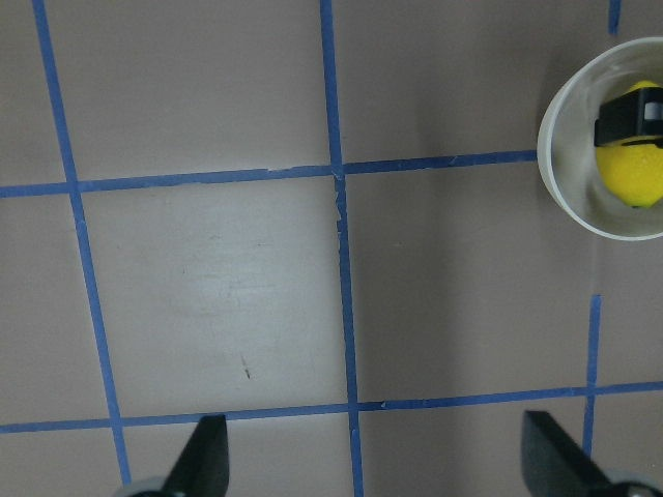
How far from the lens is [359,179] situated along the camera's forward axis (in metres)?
0.435

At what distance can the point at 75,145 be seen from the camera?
0.426 metres

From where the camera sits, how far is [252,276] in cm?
45.5

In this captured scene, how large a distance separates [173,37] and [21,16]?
128 millimetres

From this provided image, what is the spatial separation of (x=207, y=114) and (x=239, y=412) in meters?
0.292

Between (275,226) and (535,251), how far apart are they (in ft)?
0.804

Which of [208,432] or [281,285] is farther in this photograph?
[281,285]

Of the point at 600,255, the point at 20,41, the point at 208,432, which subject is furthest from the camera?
the point at 600,255

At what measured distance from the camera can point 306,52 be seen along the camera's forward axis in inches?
16.12

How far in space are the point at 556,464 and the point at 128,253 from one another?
0.414 m

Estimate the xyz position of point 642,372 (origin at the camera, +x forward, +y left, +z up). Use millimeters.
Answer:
(482, -311, -123)

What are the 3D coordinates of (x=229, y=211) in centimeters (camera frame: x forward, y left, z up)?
(44.0, 9.6, 3.6)

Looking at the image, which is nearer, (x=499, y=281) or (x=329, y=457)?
(x=499, y=281)

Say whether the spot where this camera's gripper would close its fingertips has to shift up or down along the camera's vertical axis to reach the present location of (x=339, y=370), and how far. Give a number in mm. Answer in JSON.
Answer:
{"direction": "down", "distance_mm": 62}

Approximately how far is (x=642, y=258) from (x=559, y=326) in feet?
0.328

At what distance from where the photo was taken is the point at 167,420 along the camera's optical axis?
1.603 feet

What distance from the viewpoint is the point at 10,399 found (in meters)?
0.480

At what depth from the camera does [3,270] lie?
1.477ft

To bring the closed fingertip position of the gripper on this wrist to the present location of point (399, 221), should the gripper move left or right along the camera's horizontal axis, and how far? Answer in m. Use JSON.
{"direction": "right", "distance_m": 0.048}

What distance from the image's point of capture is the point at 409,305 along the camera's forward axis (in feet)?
1.519

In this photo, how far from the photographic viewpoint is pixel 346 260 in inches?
17.80

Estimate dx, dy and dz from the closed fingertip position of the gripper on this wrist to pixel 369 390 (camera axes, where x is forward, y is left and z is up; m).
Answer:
(0.323, -0.023, -0.084)

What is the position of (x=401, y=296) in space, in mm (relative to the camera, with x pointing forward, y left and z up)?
(461, -64, -44)

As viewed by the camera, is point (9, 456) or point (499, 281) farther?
point (9, 456)

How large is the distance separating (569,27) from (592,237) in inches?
7.40

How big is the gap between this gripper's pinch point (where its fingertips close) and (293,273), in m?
0.301

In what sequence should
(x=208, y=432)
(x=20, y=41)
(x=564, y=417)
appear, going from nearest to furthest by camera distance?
1. (x=208, y=432)
2. (x=20, y=41)
3. (x=564, y=417)
